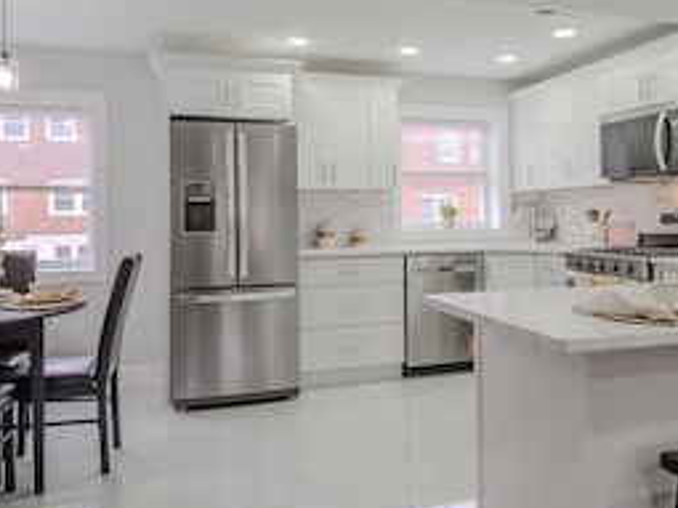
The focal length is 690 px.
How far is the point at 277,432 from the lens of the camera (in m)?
4.20

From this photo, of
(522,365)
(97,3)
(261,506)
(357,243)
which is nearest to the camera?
(522,365)

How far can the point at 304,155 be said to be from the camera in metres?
5.36

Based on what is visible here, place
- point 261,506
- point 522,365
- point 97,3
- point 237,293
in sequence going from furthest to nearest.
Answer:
point 237,293 > point 97,3 > point 261,506 > point 522,365

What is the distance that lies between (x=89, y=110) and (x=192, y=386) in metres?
2.15

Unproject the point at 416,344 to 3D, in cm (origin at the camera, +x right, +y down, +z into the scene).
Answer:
(62, 67, 528)

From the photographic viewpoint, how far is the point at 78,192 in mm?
5283

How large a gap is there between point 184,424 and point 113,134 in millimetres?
2194

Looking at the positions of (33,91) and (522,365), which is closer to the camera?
(522,365)

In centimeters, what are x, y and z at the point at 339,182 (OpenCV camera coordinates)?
(3, -58, 542)

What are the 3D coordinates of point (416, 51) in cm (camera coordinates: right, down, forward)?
(60, -153, 504)

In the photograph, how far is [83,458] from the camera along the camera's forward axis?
3852 millimetres

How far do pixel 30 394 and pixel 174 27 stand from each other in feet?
7.71

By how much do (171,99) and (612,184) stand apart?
312 cm

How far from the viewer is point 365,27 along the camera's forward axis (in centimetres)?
438

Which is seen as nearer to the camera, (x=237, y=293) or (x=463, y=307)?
(x=463, y=307)

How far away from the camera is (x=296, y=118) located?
5328 mm

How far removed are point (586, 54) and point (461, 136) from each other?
1.40 meters

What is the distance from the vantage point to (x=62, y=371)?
368cm

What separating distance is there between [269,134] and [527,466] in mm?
3316

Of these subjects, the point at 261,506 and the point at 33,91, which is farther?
the point at 33,91

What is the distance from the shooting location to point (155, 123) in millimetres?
5303

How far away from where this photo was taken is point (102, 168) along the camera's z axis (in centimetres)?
526
